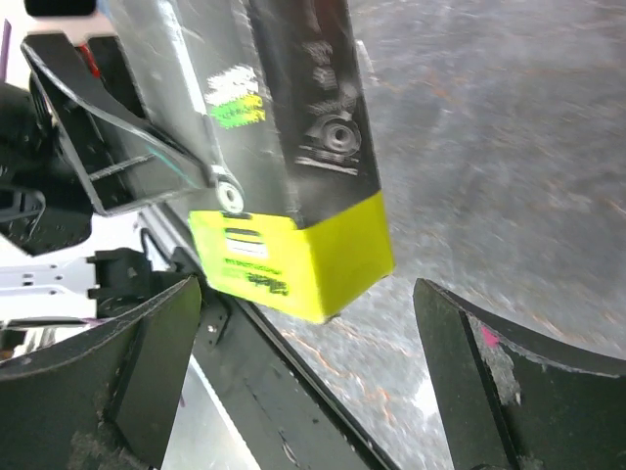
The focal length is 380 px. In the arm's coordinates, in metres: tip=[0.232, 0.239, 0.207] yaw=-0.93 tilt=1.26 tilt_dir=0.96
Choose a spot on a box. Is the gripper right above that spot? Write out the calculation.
Box: pixel (250, 82)
Where the gripper would land: (323, 291)
Offset right in the picture ~ 0.009 m (as if seen from straight overhead; perspective puts the point's pixel left of the landing spot)
Offset up in the picture ~ 0.068 m
Picture right, in the arm's axes = (cos(yaw), sin(yaw)) = (cos(-0.93), sin(-0.93)) = (0.598, -0.802)
Picture up, in the arm's axes = (-sin(yaw), cos(yaw)) = (0.802, 0.598)
Move = offset right * picture right + offset up * picture up = 0.009 * (0.598, -0.802) + 0.068 * (0.802, 0.598) = (0.060, 0.033) m
Goal = tip + move = (0.232, 0.239) + (0.060, 0.033) = (0.292, 0.272) m
Distance to move = sqrt(0.060**2 + 0.033**2) = 0.068 m
Lined up (within 0.02 m)? 0.068 >= 0.02, so no
